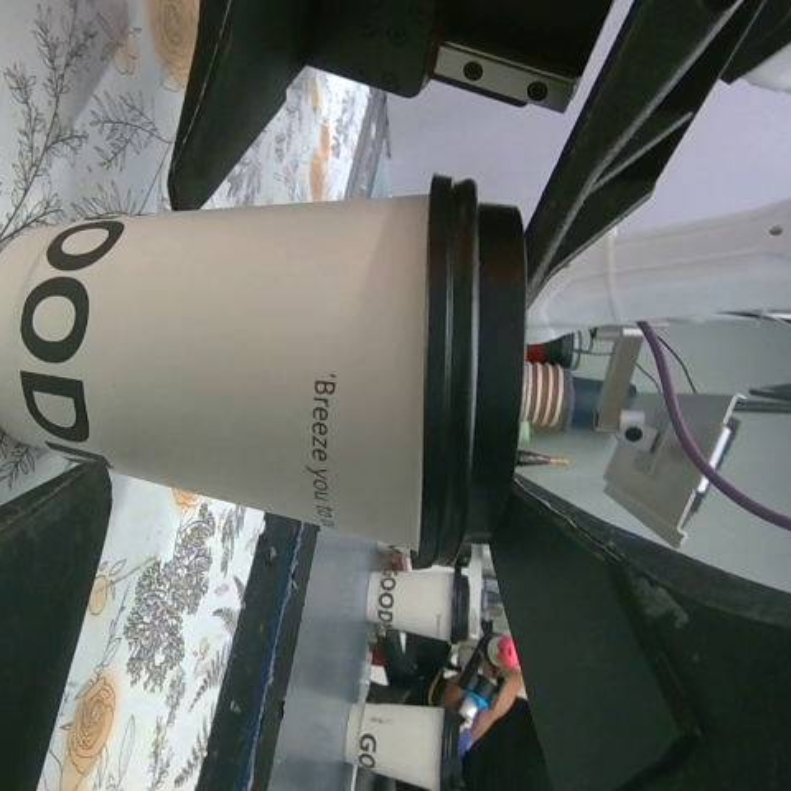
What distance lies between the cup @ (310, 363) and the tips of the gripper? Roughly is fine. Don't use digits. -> Four centimetres.
